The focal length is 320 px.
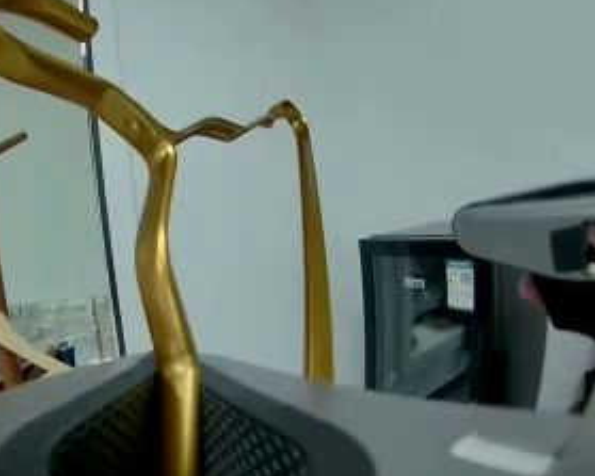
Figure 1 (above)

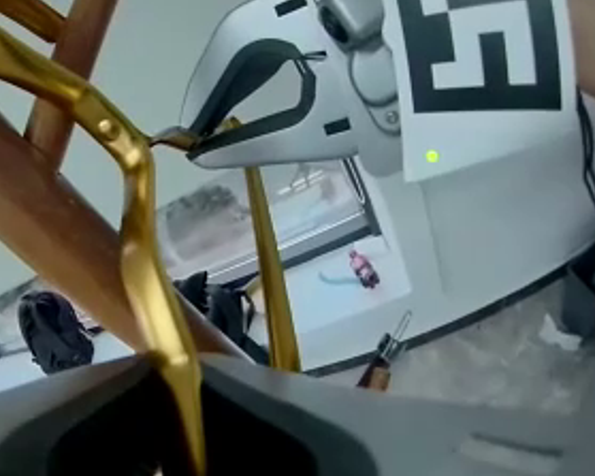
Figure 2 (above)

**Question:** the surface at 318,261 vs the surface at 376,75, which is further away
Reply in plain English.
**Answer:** The surface at 318,261 is further away.

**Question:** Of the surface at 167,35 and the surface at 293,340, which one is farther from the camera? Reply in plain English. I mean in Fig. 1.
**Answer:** The surface at 293,340 is deeper.

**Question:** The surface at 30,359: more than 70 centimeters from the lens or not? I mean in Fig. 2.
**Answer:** Yes.

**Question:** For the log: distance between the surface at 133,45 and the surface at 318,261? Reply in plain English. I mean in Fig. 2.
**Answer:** They're about 99 centimeters apart.

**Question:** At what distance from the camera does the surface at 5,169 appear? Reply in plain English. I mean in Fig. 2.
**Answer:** About 6 centimeters from the camera.

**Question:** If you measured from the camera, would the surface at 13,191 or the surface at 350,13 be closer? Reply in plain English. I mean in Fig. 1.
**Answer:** It looks like the surface at 13,191 is nearer.

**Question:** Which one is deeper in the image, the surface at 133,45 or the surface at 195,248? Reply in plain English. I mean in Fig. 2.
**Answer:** It's the surface at 195,248.

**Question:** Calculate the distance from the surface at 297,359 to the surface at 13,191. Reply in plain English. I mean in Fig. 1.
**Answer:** Roughly 126 centimeters.

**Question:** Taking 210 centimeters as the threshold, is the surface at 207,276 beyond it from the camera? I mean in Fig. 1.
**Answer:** No.

